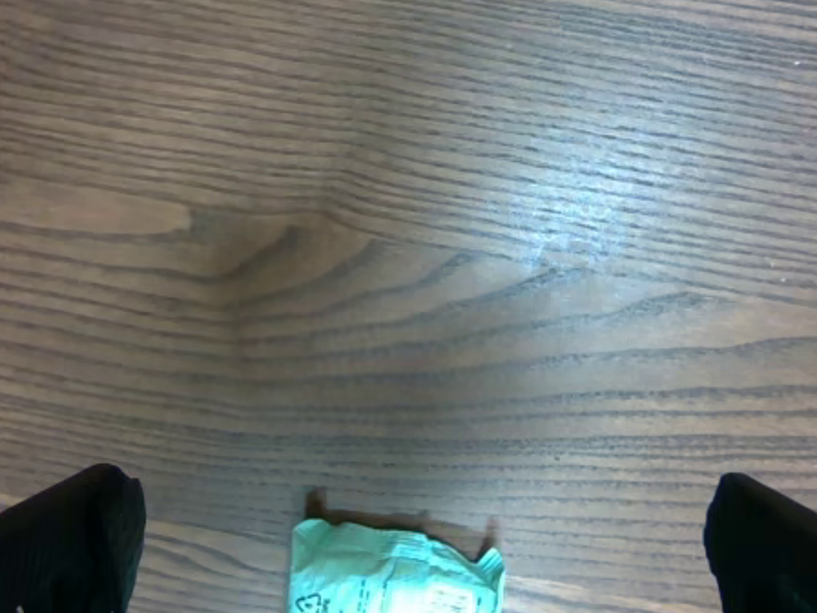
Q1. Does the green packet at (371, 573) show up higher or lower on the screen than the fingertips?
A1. lower

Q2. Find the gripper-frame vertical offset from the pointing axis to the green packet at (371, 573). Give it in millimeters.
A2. down by 110

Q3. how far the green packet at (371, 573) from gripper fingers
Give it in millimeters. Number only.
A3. 133

